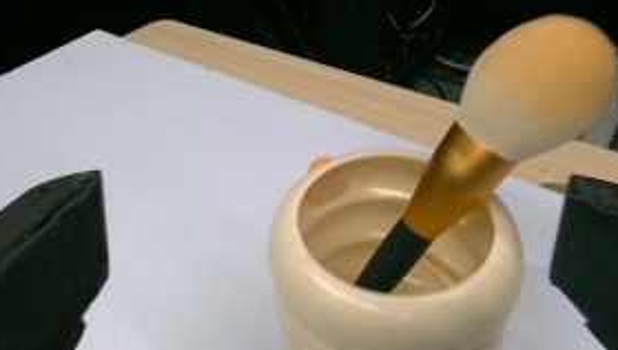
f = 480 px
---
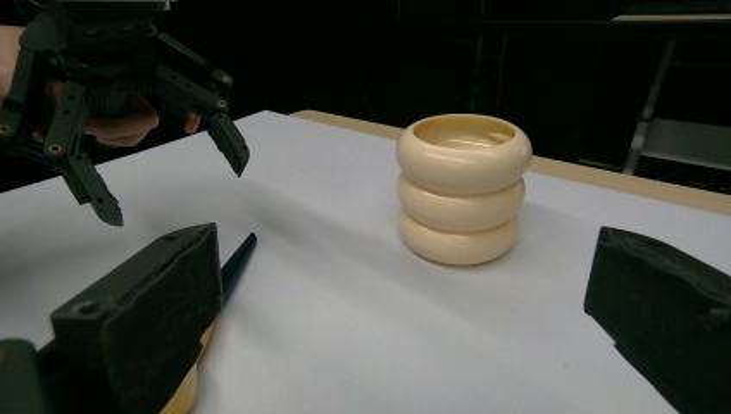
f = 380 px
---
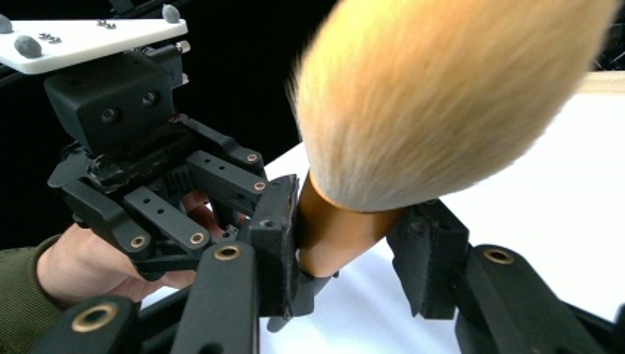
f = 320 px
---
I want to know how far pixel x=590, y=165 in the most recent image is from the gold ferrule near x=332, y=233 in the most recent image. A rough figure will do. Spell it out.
two hundred seventy-three millimetres

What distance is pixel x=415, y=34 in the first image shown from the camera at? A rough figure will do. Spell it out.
one thousand five hundred eighty-two millimetres

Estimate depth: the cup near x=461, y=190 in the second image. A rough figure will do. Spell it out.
two hundred sixty-two millimetres

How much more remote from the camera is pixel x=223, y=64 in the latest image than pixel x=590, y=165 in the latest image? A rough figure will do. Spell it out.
six hundred fifty-three millimetres

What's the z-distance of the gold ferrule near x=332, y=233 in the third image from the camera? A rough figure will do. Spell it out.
ninety-two millimetres

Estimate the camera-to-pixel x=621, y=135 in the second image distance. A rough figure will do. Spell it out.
one thousand four hundred forty-four millimetres

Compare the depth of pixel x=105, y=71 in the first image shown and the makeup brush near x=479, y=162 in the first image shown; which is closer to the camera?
the makeup brush near x=479, y=162 in the first image shown

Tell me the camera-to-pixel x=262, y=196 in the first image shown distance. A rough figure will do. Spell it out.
three hundred fifty-two millimetres

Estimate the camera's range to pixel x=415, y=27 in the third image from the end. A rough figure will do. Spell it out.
one thousand five hundred sixty-eight millimetres

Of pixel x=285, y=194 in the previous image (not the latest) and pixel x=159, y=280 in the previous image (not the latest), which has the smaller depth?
pixel x=159, y=280 in the previous image (not the latest)

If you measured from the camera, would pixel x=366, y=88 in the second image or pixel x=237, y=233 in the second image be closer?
pixel x=237, y=233 in the second image

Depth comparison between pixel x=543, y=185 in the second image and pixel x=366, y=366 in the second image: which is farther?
pixel x=543, y=185 in the second image

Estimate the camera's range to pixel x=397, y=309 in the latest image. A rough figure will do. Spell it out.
two hundred twenty-three millimetres

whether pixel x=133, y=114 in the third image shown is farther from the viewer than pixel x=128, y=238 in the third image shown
yes

